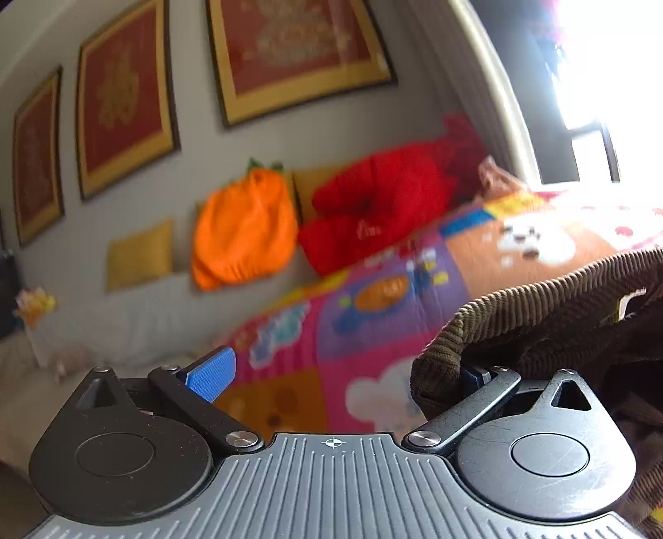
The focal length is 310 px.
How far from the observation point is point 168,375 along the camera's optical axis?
0.089 m

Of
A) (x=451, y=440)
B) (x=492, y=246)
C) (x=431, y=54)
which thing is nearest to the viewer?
(x=451, y=440)

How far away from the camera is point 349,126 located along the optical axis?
101.1 centimetres

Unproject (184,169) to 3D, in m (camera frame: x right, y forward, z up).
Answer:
(-0.562, 1.055, 0.423)

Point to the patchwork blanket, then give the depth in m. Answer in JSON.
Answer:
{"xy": [373, 332], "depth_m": 0.391}

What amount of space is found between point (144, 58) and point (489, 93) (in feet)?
4.596

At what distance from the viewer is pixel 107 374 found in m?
0.082

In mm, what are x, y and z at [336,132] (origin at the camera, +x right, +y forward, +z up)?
(19, 1017, 519)

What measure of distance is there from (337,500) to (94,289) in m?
1.505

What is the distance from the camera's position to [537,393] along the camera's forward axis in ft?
0.265

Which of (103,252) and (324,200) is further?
(103,252)

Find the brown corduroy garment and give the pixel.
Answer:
[551, 319]

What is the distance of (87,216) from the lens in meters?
1.088

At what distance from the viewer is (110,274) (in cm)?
106.2

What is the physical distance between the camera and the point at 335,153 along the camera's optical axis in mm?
1028

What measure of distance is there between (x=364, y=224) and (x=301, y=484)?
2.413ft

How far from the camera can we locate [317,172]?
39.34 inches

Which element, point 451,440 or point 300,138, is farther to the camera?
point 300,138

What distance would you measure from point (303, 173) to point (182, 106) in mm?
612
